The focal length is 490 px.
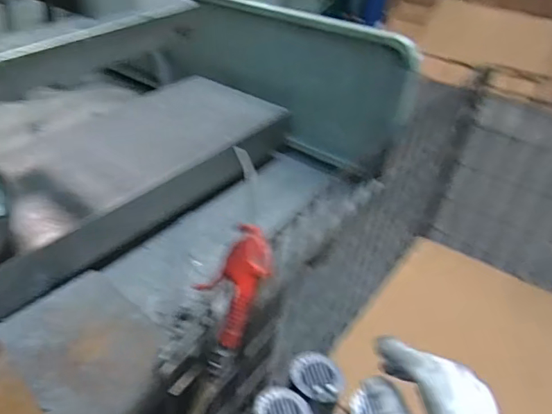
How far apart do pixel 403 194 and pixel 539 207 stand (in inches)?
14.50

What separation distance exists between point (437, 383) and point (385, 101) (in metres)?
0.550

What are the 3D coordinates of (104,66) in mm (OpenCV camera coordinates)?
(-454, -372, 1215)

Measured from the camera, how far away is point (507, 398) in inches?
42.12

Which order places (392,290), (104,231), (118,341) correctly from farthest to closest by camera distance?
(392,290)
(104,231)
(118,341)

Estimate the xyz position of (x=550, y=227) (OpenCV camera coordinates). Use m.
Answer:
(0.595, 0.039, 1.267)

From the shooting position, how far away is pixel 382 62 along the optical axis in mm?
839

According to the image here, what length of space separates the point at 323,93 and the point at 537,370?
25.68 inches

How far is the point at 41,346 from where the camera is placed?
0.535 metres

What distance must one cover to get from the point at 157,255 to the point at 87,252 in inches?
5.69

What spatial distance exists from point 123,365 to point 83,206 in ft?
0.841

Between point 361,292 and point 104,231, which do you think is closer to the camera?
point 104,231

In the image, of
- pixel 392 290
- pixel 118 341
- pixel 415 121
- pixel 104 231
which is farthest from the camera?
pixel 392 290

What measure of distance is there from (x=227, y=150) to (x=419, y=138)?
0.388 meters

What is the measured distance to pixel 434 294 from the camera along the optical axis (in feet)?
3.711

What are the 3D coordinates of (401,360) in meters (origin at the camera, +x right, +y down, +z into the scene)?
(0.091, 0.118, 0.420)

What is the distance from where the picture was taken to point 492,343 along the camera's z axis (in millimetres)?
1085

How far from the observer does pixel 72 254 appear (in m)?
0.639

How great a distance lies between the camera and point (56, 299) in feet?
1.943

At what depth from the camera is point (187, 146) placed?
81.4 cm

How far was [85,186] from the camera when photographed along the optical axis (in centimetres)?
73.1

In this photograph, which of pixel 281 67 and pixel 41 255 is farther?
pixel 281 67

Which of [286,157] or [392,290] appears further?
[392,290]
